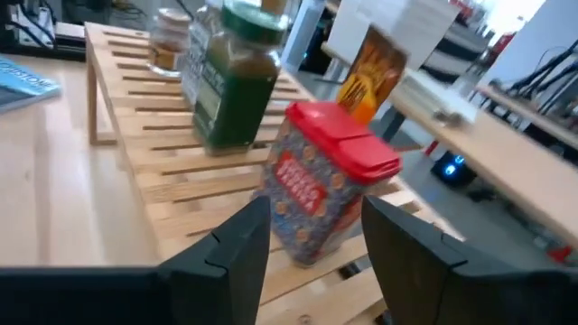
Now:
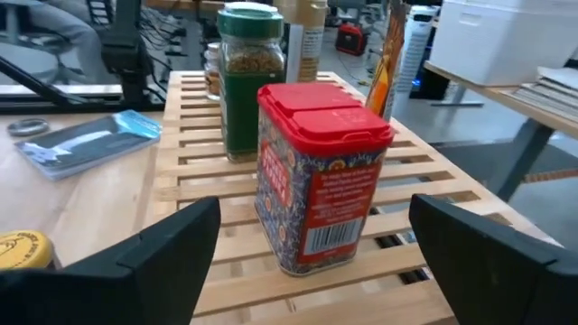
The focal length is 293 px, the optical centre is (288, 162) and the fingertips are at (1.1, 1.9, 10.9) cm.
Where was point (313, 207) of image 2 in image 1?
[341, 218]
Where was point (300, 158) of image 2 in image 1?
[348, 183]
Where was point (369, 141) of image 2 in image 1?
[393, 170]
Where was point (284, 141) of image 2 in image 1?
[328, 165]
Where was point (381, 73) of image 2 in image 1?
[365, 96]
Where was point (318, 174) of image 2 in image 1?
[357, 196]
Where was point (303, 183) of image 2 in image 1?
[344, 202]
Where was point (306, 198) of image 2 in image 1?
[341, 212]
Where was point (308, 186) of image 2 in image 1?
[346, 203]
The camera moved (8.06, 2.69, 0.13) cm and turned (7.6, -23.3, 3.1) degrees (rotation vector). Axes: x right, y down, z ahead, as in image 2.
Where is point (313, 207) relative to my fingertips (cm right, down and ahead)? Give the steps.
In image 1: (341, 218)
Lens distortion: small
Without the rotation = (341, 218) rotated by (-7.6, 23.3, -3.1) degrees = (493, 268)
Parallax in x = 493 - 313 = 180 px
Pixels from centre = 493 - 288 = 205 px
Depth = (focal length × move right - pixels from centre × move ahead) / parallax = (293 × 8.06 - 205 × 0.13) / 180 = (2361.58 - 26.65) / 180 = 2334.93 / 180 = 13.0 cm
Right of the camera = (x - centre x) × depth / focal length = (313 - 288) × 13.0 / 293 = 1.1 cm
Down from the camera = (y - centre y) × depth / focal length = (207 - 162) × 13.0 / 293 = 2.0 cm
From the fingertips = (right, down, depth) - fingertips = (1.1, 2.0, 13.0) - (1.1, 1.9, 10.9) = (0.0, 0.1, 2.1) cm
Would the fingertips close on that exact spot? no
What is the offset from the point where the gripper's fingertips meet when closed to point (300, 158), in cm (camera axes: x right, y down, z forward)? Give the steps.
In image 1: (348, 183)
Lens distortion: small
Without the rotation = (348, 183) rotated by (-7.6, 23.3, -3.1) degrees = (498, 224)
Parallax in x = 498 - 300 = 198 px
Pixels from centre = 498 - 288 = 210 px
Depth = (focal length × move right - pixels from centre × move ahead) / parallax = (293 × 8.06 - 210 × 0.13) / 198 = (2361.58 - 27.3) / 198 = 2334.28 / 198 = 11.8 cm
Right of the camera = (x - centre x) × depth / focal length = (300 - 288) × 11.8 / 293 = 0.5 cm
Down from the camera = (y - centre y) × depth / focal length = (158 - 162) × 11.8 / 293 = -0.2 cm
From the fingertips = (right, down, depth) - fingertips = (0.5, -0.2, 11.8) - (1.1, 1.9, 10.9) = (-0.6, -2.1, 0.9) cm
Would the fingertips close on that exact spot? no
